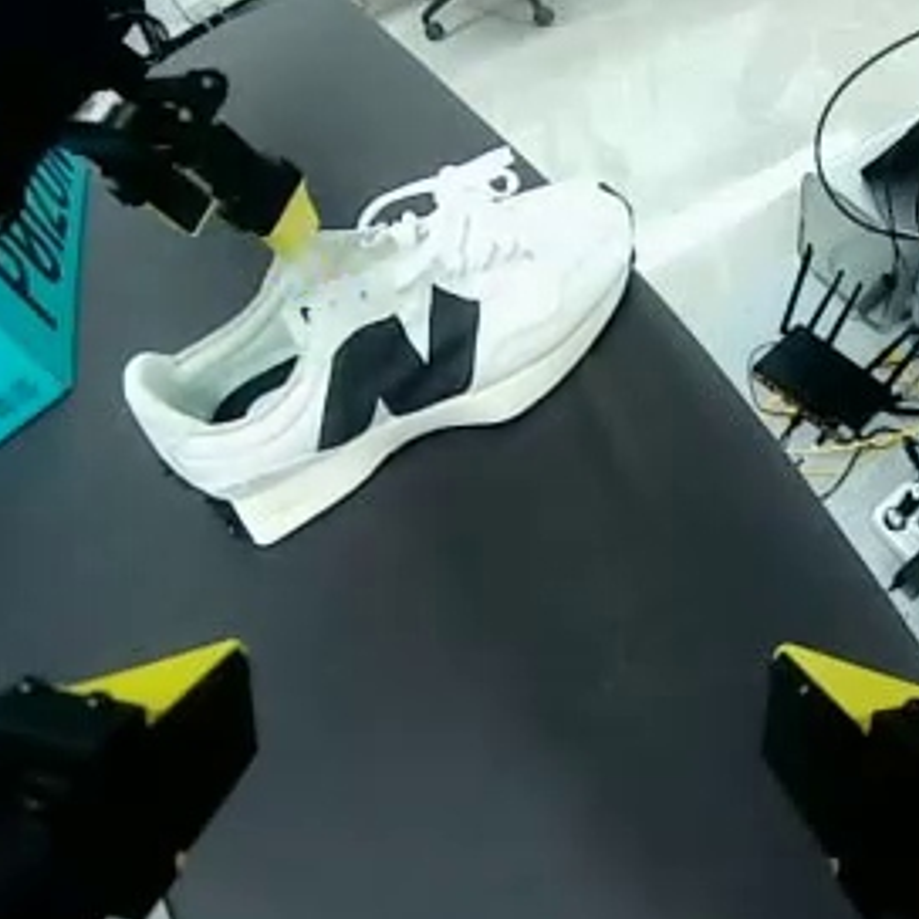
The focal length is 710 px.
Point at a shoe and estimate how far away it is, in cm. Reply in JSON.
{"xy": [434, 322], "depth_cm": 35.3}
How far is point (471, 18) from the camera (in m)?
2.256
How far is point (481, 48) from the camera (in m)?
2.107
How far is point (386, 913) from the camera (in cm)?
26.5
